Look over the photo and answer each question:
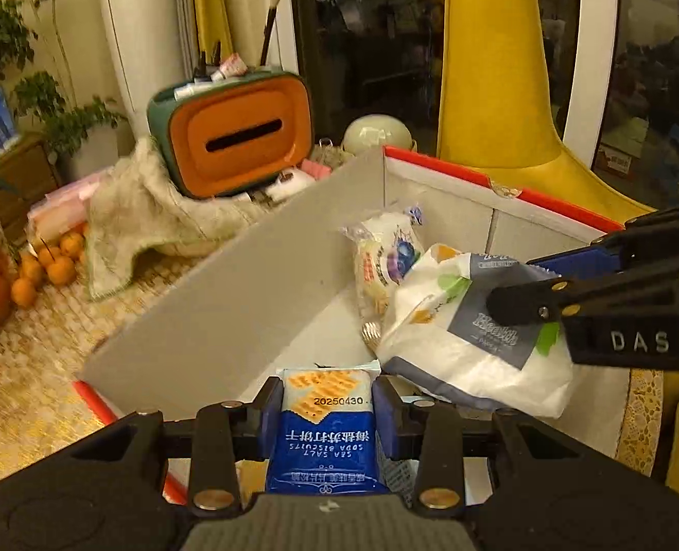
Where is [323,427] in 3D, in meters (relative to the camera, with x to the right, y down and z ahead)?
(-0.005, 0.053, 0.127)

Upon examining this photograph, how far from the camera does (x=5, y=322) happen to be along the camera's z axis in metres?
0.33

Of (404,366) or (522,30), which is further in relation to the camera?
(522,30)

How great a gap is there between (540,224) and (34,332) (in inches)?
19.17

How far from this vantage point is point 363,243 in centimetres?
28.0

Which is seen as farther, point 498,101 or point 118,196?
point 498,101

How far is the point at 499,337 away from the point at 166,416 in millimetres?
188

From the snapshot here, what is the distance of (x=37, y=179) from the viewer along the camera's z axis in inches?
42.50

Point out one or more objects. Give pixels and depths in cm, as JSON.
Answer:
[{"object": "tissue pack", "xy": [475, 342], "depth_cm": 17.2}, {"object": "biscuit packet", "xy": [326, 430], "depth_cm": 12.6}]

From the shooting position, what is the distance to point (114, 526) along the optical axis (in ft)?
0.14

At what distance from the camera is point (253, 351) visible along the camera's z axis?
0.26 m

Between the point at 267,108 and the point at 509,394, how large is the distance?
0.41 meters

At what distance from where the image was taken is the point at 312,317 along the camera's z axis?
30.6 centimetres

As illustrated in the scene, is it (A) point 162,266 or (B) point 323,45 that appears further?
(B) point 323,45

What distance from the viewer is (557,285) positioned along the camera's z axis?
0.422ft

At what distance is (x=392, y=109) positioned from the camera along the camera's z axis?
7.430ft

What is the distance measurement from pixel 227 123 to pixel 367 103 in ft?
6.74

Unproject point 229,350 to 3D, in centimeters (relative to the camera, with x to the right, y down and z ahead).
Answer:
(-7.0, 4.7, 23.4)
